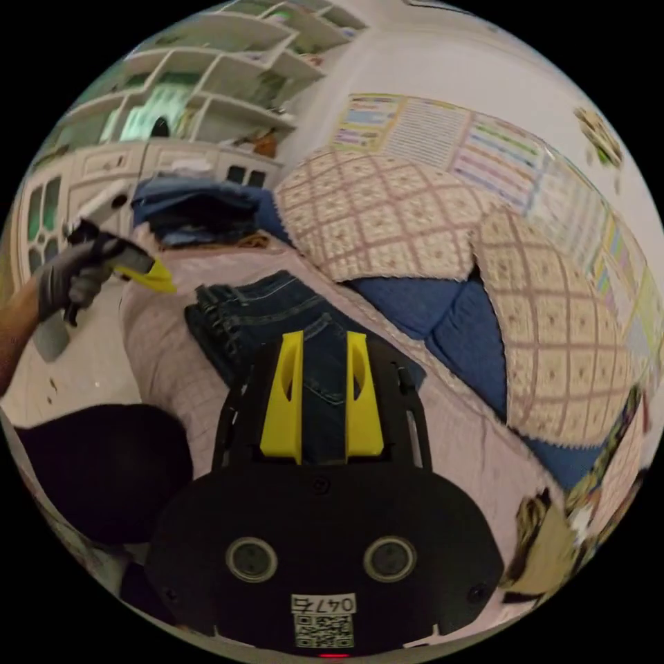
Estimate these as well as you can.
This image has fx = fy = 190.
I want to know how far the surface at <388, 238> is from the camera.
75.2 cm
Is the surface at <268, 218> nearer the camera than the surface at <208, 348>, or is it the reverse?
the surface at <208, 348>
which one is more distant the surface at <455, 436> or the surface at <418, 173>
the surface at <418, 173>
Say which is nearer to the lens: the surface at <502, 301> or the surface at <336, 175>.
the surface at <502, 301>
